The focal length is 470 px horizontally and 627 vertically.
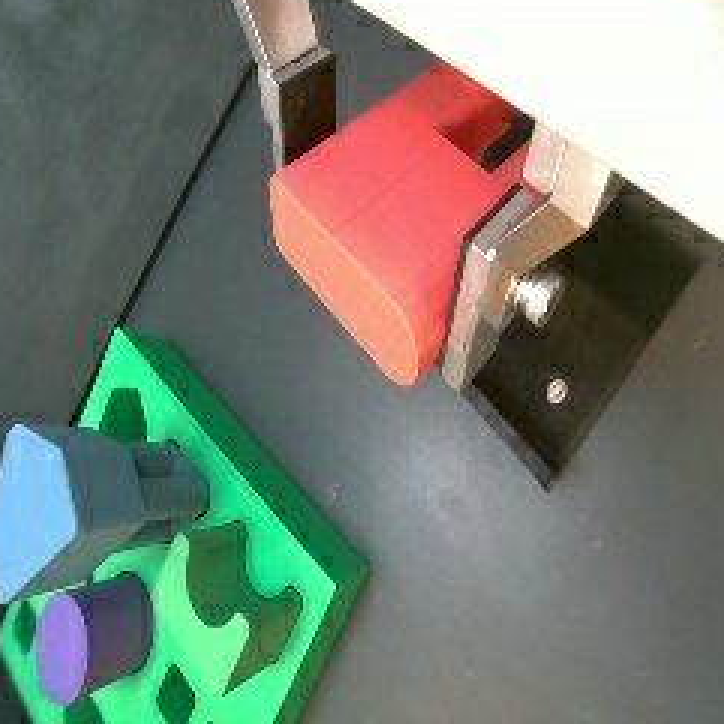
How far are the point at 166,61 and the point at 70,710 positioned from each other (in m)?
0.39

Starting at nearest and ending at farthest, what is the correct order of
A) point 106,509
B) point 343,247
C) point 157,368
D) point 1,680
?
point 343,247
point 106,509
point 157,368
point 1,680

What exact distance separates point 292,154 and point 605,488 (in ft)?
0.70

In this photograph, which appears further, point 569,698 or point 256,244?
point 256,244

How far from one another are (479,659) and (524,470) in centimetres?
8.8

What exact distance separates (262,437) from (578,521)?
8.49 inches

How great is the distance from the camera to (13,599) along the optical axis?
22.6 cm

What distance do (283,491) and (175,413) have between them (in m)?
0.09

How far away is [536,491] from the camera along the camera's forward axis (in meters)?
0.27

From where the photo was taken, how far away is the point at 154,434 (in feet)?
1.08

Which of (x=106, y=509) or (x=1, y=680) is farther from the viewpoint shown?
(x=1, y=680)

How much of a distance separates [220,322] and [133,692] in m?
0.21

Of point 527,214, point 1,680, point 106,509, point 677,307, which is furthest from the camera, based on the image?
point 1,680

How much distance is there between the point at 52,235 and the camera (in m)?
0.38

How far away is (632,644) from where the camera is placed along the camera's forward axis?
24.8 centimetres

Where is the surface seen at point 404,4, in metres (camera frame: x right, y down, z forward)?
(0.008, -0.049, 0.086)

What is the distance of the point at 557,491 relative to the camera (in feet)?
0.89

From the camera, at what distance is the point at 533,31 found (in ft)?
0.23

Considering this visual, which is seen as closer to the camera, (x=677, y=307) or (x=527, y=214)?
(x=527, y=214)

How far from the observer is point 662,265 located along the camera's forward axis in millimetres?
232

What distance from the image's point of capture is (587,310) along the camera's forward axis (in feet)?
0.87

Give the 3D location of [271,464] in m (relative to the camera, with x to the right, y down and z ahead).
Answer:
(-0.065, 0.055, 0.337)

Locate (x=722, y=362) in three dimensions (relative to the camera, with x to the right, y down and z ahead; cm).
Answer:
(18.5, 0.0, 24.5)
